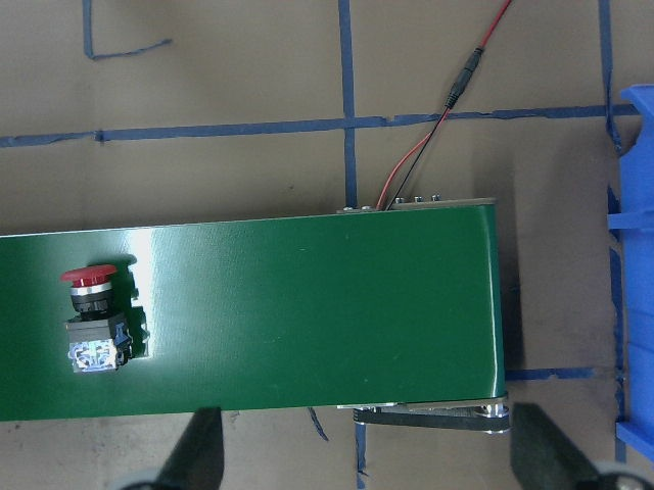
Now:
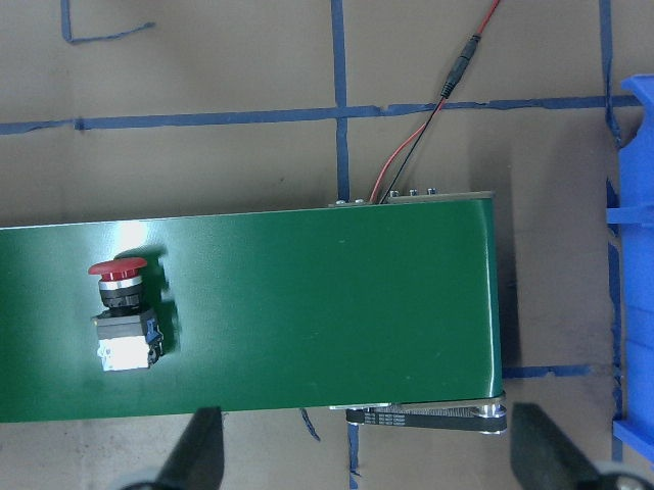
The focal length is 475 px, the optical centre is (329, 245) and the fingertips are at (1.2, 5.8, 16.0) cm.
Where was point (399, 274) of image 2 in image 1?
[403, 277]
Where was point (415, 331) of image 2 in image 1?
[418, 333]
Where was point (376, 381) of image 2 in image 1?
[379, 381]
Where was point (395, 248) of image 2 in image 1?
[400, 253]
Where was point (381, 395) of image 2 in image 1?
[384, 395]
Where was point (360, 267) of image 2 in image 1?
[365, 271]
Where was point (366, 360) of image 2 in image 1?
[371, 361]
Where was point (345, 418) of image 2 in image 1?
[353, 417]
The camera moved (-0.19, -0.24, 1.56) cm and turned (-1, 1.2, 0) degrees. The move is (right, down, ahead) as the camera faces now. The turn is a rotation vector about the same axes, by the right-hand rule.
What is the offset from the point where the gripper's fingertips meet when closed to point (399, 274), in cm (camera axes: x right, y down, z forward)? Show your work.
In image 1: (403, 277)
Lens distortion: small
Corrected for the turn = (403, 277) rotated by (1, -1.2, 0) degrees = (393, 269)
Parallax in x = 393 − 399 = -6 px, too small to triangulate
Depth ≈ 35.7 cm
Right of the camera = (x − centre x) × depth / focal length = (399 − 329) × 35.7 / 475 = 5.3 cm
Down from the camera = (y − centre y) × depth / focal length = (274 − 245) × 35.7 / 475 = 2.2 cm
Offset = (right, down, depth) − fingertips = (5.3, 2.2, 35.7) − (1.2, 5.8, 16.0) = (4.1, -3.6, 19.7) cm
Between the fingers? no
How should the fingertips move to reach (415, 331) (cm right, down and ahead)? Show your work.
In image 1: (418, 333)
Lens distortion: small
Corrected for the turn = (418, 333) rotated by (1, -1.2, 0) degrees = (407, 324)
Parallax in x = 407 − 415 = -8 px, too small to triangulate
Depth ≈ 35.8 cm
Right of the camera = (x − centre x) × depth / focal length = (415 − 329) × 35.8 / 475 = 6.5 cm
Down from the camera = (y − centre y) × depth / focal length = (331 − 245) × 35.8 / 475 = 6.5 cm
Offset = (right, down, depth) − fingertips = (6.5, 6.5, 35.8) − (1.2, 5.8, 16.0) = (5.3, 0.7, 19.8) cm
Between the fingers? no
